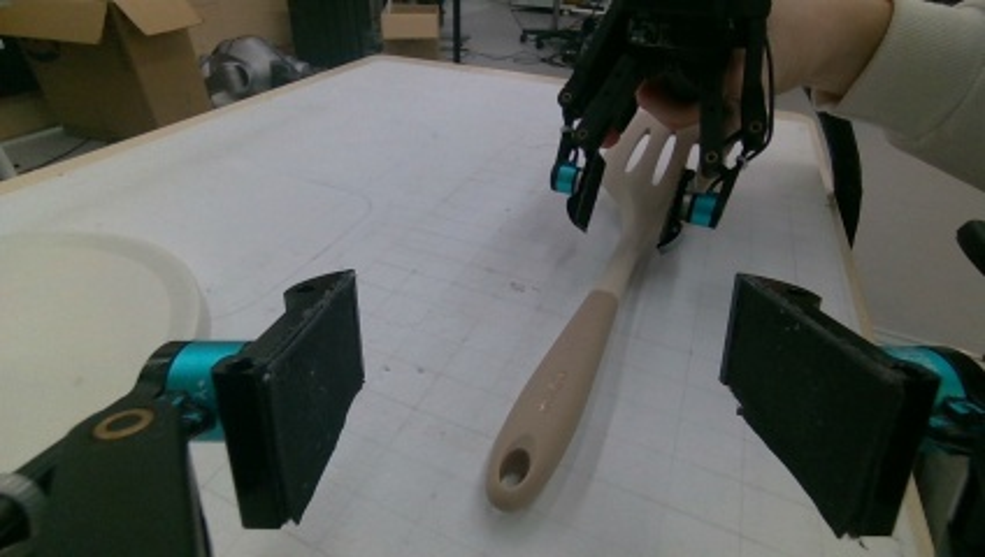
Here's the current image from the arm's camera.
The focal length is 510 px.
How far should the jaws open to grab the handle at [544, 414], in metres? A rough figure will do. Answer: 0.02 metres
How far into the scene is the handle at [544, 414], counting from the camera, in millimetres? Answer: 173 millimetres
